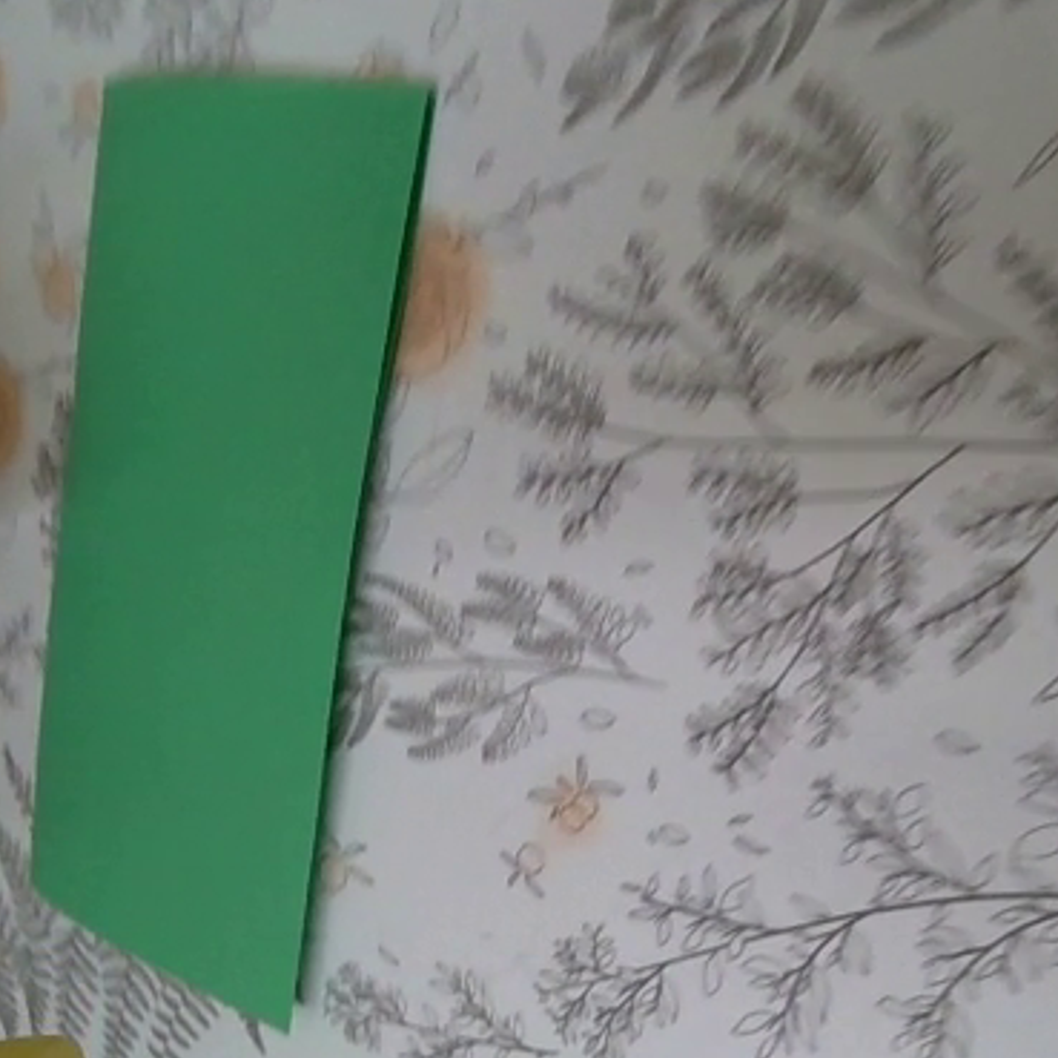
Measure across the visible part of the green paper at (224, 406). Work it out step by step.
Physical span ~ 19.9 cm
Edges: (146, 956), (271, 79)
Span in the image = sqrt((271 - 146)**2 + (956 - 79)**2) = 886 px
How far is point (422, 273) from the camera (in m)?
0.207
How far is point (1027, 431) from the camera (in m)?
0.152
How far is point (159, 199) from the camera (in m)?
0.245
